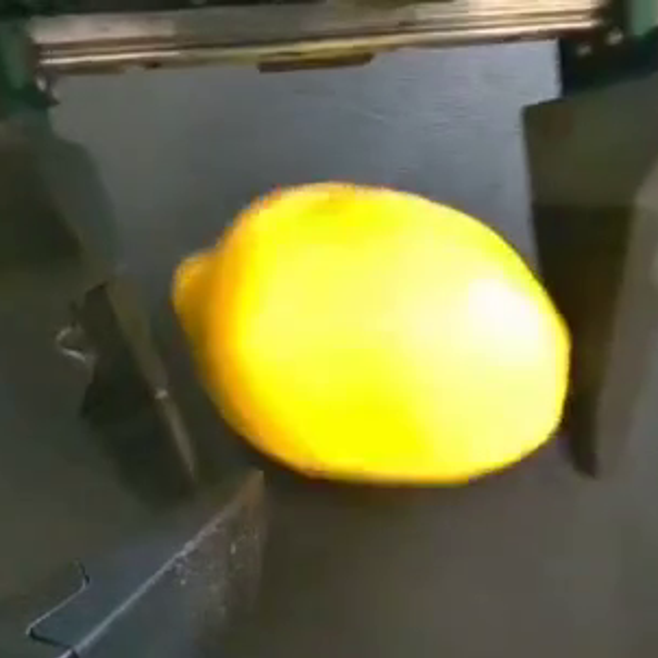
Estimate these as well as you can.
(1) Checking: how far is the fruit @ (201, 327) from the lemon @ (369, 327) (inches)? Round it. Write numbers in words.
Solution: one inch
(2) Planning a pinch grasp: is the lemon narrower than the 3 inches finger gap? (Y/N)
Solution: Y
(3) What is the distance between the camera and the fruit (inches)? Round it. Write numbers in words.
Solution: five inches
